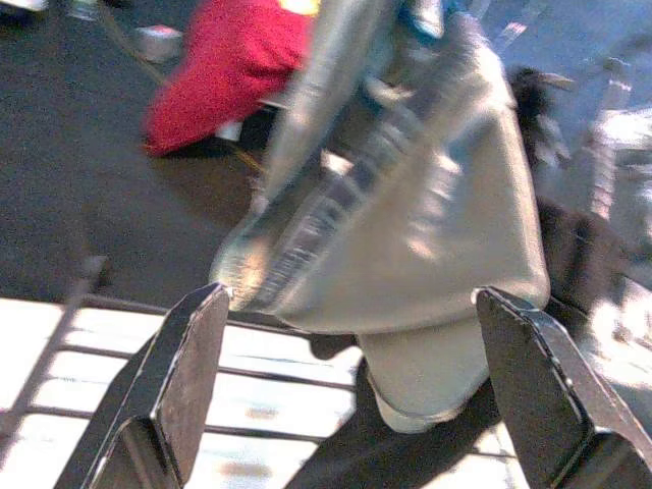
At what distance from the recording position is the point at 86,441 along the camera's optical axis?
6.4 cm

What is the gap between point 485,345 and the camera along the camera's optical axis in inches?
4.08

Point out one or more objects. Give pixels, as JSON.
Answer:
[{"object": "grey-white garment", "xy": [408, 203]}]

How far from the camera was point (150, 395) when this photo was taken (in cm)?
6.8

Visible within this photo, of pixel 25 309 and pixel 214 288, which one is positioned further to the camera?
pixel 25 309

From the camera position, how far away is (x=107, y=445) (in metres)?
0.062

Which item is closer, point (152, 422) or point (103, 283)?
point (152, 422)

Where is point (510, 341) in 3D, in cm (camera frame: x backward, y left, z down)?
(-9.1, -3.9, 2.2)

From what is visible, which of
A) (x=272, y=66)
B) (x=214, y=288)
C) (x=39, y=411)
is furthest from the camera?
(x=272, y=66)

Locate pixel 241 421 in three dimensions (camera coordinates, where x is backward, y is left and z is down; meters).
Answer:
(-0.808, 0.171, 0.349)

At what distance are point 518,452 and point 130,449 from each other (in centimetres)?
7.3

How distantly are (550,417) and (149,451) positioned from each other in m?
0.068

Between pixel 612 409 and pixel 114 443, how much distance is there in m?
0.077

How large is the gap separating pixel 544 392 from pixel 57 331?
933mm

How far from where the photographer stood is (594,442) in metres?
0.065

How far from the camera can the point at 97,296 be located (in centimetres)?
86.9

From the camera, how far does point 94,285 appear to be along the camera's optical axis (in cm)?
88.7

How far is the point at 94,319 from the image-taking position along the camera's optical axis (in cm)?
84.5
